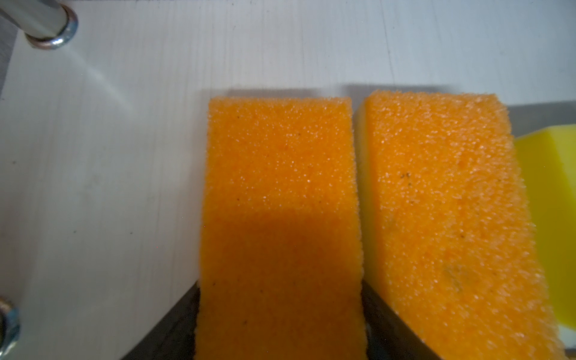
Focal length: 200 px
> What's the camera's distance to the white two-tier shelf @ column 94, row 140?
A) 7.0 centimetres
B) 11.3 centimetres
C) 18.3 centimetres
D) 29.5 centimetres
B) 11.3 centimetres
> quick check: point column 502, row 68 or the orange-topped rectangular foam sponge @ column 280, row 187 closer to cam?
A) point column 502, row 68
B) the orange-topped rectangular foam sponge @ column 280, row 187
B) the orange-topped rectangular foam sponge @ column 280, row 187
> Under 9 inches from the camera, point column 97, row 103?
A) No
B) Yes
B) Yes
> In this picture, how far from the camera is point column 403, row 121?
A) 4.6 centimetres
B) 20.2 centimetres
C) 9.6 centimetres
C) 9.6 centimetres
